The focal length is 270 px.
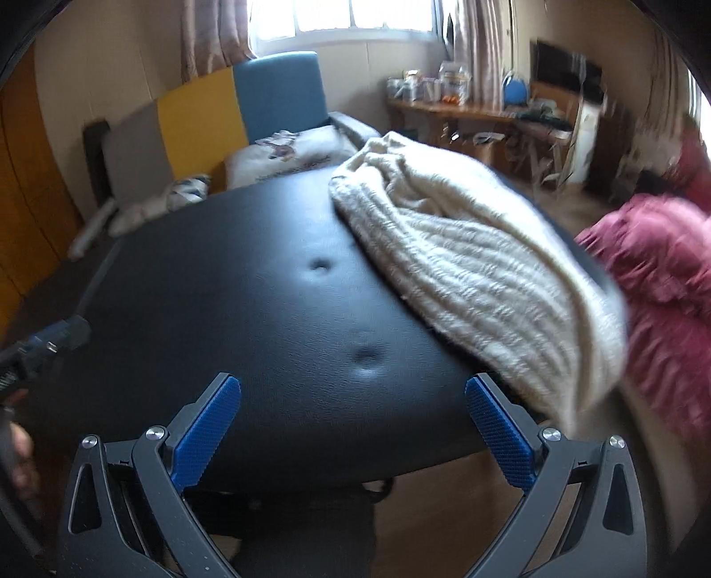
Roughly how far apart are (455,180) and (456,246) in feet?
0.343

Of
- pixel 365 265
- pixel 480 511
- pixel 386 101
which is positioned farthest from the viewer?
pixel 386 101

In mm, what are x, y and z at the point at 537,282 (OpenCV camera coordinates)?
(166, -16, 207)

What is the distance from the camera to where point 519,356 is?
191 millimetres

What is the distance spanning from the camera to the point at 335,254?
346 mm

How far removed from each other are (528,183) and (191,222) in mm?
2001

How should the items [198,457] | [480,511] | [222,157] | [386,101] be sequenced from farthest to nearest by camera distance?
[386,101]
[222,157]
[480,511]
[198,457]

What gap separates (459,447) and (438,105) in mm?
1363

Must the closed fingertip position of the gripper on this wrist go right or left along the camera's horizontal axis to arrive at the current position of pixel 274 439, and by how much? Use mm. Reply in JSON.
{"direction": "left", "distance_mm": 66}

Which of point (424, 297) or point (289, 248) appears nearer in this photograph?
point (424, 297)

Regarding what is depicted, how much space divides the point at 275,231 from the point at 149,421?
1.032 feet

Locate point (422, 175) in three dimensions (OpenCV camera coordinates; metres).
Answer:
(0.095, -0.167, 0.334)

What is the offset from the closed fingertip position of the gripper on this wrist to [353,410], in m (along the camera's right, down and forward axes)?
(0.000, 0.054, 0.083)

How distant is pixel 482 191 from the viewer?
29.3 centimetres

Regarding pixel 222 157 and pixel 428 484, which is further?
pixel 222 157

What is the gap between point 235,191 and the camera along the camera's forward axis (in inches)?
21.36

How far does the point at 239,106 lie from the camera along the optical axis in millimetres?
894

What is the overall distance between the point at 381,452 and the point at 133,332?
353 mm

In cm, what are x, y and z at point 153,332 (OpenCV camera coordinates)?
(-26.1, 4.4, 28.9)

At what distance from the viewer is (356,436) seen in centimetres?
19.8

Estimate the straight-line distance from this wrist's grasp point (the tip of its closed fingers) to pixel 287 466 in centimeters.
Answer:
12.3

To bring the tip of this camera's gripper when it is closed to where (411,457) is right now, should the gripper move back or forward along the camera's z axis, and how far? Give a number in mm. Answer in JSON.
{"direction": "forward", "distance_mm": 64}

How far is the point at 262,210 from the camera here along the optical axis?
17.89 inches

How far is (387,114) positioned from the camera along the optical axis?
1.313 meters

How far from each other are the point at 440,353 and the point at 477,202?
0.569ft

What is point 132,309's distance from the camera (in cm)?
32.5

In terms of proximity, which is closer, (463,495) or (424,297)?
(424,297)
